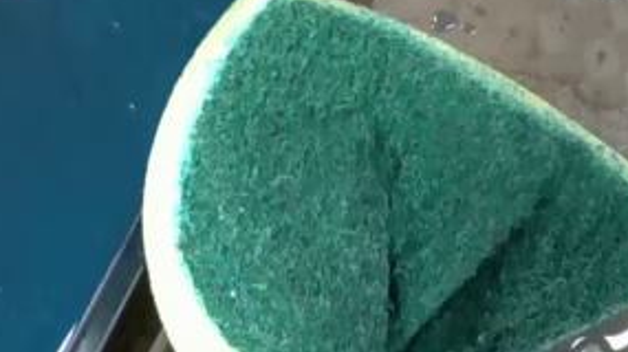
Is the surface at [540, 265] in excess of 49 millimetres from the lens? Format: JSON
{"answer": true}
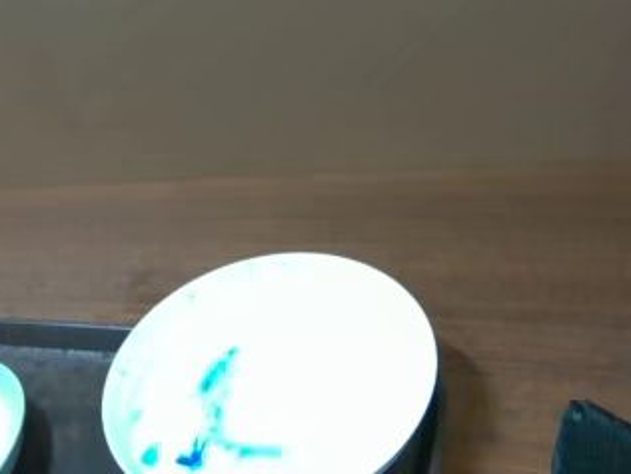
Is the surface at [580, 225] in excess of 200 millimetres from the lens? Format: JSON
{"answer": true}
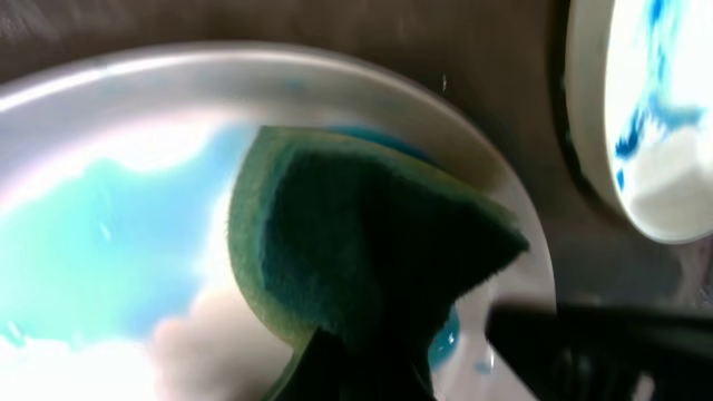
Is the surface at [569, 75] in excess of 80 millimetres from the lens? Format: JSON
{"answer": true}
